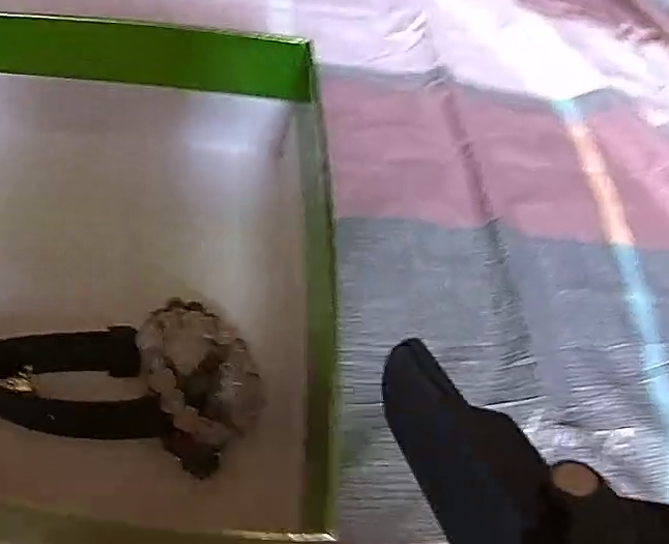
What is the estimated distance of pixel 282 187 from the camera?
299 mm

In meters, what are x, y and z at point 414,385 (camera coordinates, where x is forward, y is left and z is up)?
(0.098, -0.013, -0.017)

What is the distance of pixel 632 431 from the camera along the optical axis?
0.904 feet

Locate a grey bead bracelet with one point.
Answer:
(204,367)

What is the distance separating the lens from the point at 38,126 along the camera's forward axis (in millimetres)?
278

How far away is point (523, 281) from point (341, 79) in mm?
161

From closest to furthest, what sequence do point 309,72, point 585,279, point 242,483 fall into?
1. point 242,483
2. point 309,72
3. point 585,279

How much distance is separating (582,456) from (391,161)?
7.05 inches

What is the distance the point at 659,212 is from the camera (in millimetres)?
369

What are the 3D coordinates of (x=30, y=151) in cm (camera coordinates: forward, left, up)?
(28.0, 14.6, 5.7)

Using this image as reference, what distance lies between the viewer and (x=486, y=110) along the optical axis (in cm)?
38.5

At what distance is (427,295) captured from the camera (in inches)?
11.49

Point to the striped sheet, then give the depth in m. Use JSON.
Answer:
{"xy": [623, 227], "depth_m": 0.354}

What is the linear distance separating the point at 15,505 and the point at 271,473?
0.109 meters

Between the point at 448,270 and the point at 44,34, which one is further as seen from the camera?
the point at 448,270

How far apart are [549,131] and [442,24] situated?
0.112 meters

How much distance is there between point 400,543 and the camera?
0.740 ft

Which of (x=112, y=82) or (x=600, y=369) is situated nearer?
(x=112, y=82)

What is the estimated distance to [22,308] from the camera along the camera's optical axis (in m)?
0.236
